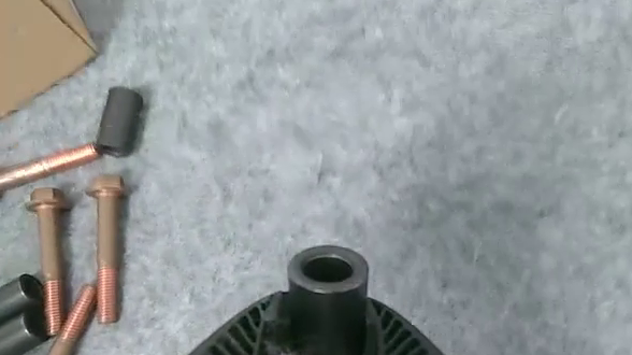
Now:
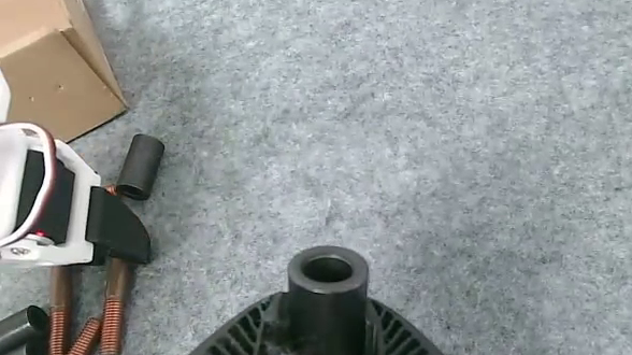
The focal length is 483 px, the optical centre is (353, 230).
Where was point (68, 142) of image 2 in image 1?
[40, 94]
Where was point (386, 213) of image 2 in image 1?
[380, 166]
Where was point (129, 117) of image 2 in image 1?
[101, 63]
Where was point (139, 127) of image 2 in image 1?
[113, 76]
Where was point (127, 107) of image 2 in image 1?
[97, 51]
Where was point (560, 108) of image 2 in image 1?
[563, 41]
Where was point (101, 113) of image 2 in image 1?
[69, 61]
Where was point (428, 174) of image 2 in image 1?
[424, 122]
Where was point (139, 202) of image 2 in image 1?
[121, 160]
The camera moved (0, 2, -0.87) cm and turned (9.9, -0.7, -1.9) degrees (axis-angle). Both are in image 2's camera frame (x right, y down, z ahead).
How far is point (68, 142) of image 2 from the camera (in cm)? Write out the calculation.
Match in image 1: (40, 94)
Lens distortion: small
Corrected for the turn = (40, 94) rotated by (-9.9, 0.7, 1.9) degrees = (62, 172)
Disparity in y = 172 - 142 = 30 px
Pixels from centre = 172 - 230 = -58 px
Depth = (focal length · move down - pixels from centre · move ahead) / disparity = (483 · 2 - (-58) · (-0.87)) / 30 = (966 - 50.46) / 30 = 915.54 / 30 = 30.5 cm
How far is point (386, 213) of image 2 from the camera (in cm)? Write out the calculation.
Match in image 1: (380, 166)
Lens distortion: small
Corrected for the turn = (380, 166) rotated by (-9.9, 0.7, 1.9) degrees = (386, 251)
Disparity in y = 251 - 213 = 38 px
Pixels from centre = 251 - 230 = 21 px
Depth = (focal length · move down - pixels from centre · move ahead) / disparity = (483 · 2 - 21 · (-0.87)) / 38 = (966 - (-18.27)) / 38 = 984.27 / 38 = 25.9 cm
